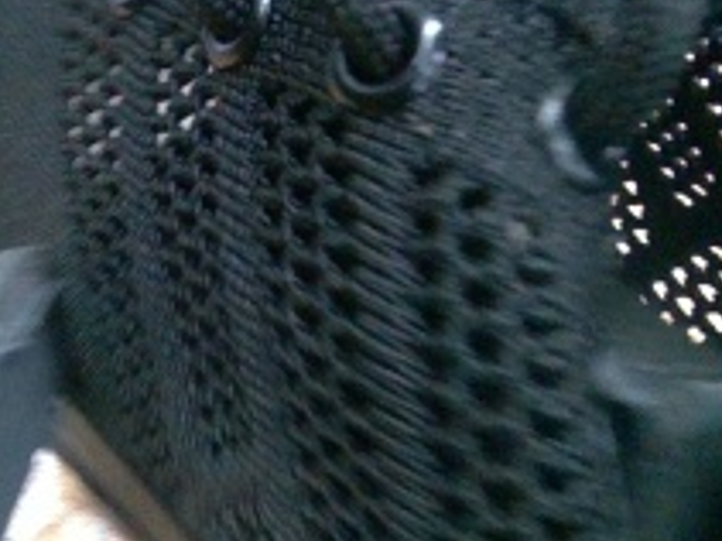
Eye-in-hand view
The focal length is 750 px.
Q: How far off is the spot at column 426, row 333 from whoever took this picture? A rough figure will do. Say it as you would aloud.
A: seven centimetres
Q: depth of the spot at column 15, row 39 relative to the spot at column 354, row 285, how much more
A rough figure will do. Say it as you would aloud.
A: two centimetres
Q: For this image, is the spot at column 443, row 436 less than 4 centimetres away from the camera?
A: no
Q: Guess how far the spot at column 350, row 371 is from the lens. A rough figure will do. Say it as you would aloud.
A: seven centimetres
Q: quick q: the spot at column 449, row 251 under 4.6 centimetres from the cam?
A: no
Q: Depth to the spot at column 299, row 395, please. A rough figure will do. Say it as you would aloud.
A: eight centimetres
